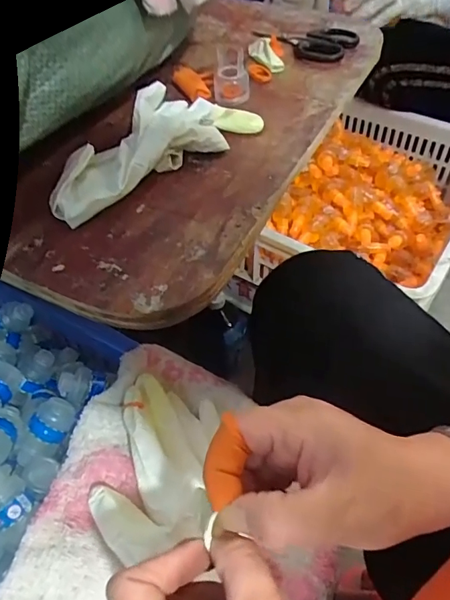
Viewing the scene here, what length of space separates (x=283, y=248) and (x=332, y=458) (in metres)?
0.515

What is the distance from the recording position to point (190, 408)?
0.393 m

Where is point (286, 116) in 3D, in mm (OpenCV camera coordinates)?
(53, -158, 405)

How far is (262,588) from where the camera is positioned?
19.6cm

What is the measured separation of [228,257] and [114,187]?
0.100 metres

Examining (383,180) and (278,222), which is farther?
(383,180)

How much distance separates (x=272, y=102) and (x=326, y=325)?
204 millimetres

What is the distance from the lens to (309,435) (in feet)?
0.701

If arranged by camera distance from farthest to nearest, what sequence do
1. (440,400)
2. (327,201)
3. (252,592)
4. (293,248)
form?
(327,201) > (293,248) > (440,400) > (252,592)

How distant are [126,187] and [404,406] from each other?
0.272 metres

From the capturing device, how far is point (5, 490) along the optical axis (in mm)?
323

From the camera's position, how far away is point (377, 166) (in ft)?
2.864

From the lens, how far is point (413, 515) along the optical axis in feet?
0.694

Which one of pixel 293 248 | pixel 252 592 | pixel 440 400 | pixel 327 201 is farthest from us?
pixel 327 201

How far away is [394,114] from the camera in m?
0.948

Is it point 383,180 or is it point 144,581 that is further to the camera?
point 383,180

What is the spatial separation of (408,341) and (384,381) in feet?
0.129

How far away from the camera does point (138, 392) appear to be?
1.224 feet

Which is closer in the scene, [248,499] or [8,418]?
[248,499]

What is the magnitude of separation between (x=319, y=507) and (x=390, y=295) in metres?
0.244

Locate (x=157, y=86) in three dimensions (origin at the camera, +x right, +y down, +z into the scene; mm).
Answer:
(-55, -171, 377)

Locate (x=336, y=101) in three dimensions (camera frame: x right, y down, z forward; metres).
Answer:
(0.098, -0.174, 0.411)

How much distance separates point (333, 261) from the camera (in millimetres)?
415
